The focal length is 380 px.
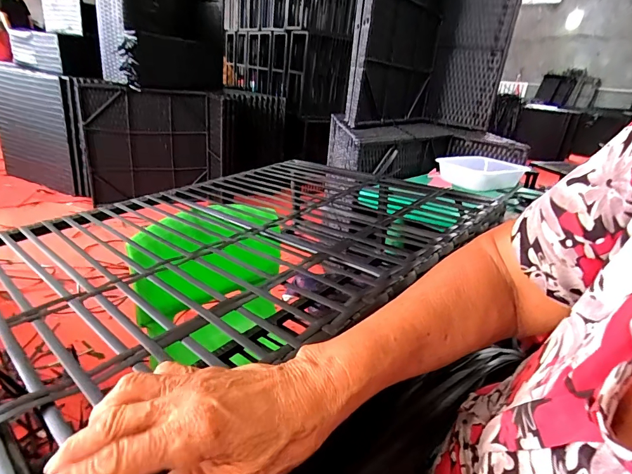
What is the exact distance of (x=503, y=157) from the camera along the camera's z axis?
1.39 m

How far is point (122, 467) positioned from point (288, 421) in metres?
0.08

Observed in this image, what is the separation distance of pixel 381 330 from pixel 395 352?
0.02 m

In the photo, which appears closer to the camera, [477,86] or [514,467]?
[514,467]

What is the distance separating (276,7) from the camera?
2.29 meters

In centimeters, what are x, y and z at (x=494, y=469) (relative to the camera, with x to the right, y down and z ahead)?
(10.8, 14.1, 22.8)

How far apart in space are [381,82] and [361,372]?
4.301 feet

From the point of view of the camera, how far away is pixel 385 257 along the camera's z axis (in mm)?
441

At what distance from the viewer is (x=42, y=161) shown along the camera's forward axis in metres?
2.10

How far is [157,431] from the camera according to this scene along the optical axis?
0.19 metres

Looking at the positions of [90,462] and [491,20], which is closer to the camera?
[90,462]

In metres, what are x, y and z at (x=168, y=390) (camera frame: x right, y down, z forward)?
(-0.087, 0.091, 0.224)

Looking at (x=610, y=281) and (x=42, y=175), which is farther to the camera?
(x=42, y=175)

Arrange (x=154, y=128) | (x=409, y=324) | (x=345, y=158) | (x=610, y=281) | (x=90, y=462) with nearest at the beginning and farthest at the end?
(x=90, y=462)
(x=610, y=281)
(x=409, y=324)
(x=345, y=158)
(x=154, y=128)

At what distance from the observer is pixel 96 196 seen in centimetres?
206.3

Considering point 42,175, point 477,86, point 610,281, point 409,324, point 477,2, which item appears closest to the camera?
point 610,281

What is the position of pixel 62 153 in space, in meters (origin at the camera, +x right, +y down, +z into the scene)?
(-1.306, -0.429, 1.951)

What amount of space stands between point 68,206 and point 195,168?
65.4 centimetres

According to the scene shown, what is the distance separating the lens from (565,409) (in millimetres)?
195

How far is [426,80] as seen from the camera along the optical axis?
5.520ft

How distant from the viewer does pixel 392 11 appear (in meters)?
1.33

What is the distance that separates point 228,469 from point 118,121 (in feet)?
6.40

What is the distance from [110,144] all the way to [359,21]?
132.0 centimetres
